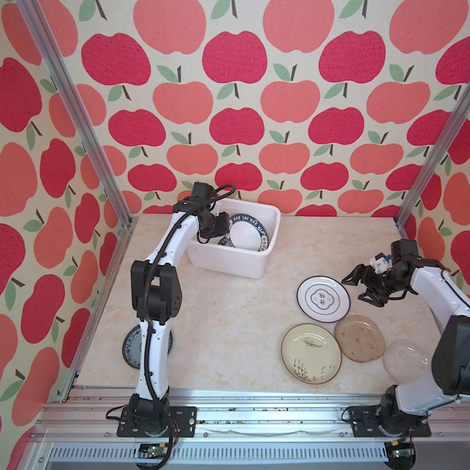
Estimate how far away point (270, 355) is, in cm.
86.7
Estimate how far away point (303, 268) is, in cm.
108.7
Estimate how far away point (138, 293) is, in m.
0.603
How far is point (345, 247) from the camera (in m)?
1.144
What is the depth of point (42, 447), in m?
0.725
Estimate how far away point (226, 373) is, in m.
0.837
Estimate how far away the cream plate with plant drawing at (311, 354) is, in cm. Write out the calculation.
Opposite edges: (281, 354), (341, 354)
True size ≈ 17.6 cm
Size in pixels = 341 − 281 = 60 px
Focal length ≈ 290 px
Depth = focal length × true size / size in pixels = 290 × 17.6 / 60 = 85.1 cm
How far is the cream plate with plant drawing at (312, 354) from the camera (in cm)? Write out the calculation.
Opposite edges: (312, 323), (312, 385)
True size ≈ 17.7 cm
Size in pixels = 385 − 323 = 62 px
Depth = focal length × true size / size in pixels = 290 × 17.7 / 62 = 82.8 cm
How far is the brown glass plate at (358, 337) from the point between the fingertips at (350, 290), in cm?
15.8
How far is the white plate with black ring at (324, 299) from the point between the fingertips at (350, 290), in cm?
11.9
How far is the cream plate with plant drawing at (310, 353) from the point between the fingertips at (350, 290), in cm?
22.8
